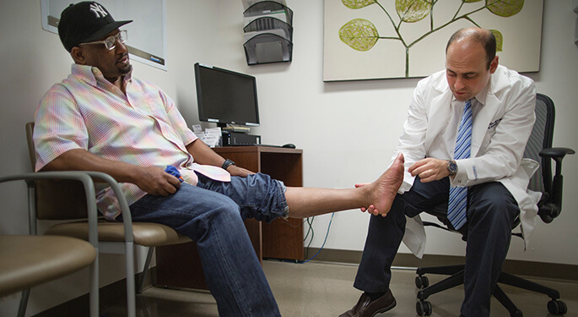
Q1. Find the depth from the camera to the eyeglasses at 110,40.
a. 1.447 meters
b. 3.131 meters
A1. a

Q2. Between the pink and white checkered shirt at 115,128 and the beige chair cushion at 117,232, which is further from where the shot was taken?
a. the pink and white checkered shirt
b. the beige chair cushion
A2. a

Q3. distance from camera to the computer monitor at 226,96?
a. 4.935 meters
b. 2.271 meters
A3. b

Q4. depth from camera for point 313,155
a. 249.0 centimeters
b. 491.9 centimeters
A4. a

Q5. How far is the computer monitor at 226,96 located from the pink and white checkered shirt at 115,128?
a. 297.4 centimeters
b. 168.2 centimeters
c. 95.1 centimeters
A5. c

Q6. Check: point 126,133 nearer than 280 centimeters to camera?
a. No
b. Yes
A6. b

